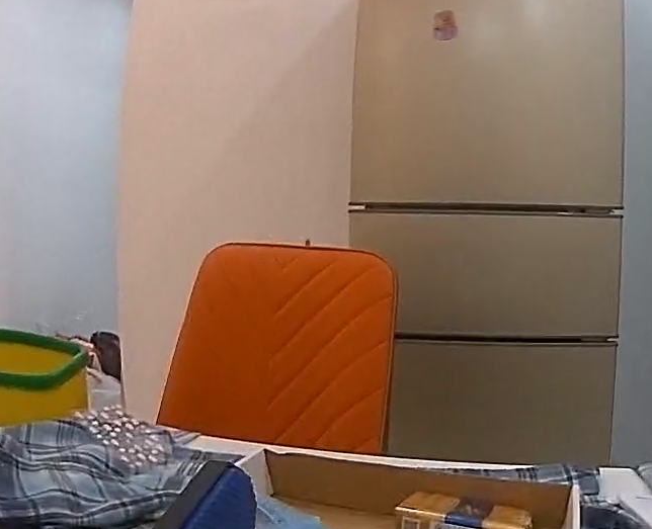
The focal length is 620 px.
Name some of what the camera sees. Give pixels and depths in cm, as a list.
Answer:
- yellow packet (467,525): 36.0 cm

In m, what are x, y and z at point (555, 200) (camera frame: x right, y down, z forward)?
(0.420, -0.121, 1.090)

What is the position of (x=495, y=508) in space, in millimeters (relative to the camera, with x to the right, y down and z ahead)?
(110, 169, 393)

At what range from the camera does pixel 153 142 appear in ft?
6.251

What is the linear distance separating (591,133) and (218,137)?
1136 mm

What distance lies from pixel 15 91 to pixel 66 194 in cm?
67.2

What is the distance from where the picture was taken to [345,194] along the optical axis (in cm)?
173.3

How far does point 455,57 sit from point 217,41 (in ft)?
3.137

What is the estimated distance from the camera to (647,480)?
18.10 inches

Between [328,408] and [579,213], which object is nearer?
[328,408]

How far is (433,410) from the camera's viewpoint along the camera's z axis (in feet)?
3.901

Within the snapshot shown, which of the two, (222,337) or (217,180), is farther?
(217,180)

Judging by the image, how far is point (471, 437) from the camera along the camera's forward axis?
3.844 ft

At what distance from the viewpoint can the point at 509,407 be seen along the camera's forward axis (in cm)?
114.4

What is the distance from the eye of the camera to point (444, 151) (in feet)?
3.748

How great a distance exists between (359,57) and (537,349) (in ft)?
2.182

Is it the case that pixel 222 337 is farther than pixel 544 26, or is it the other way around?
pixel 544 26

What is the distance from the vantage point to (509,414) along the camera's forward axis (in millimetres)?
1145
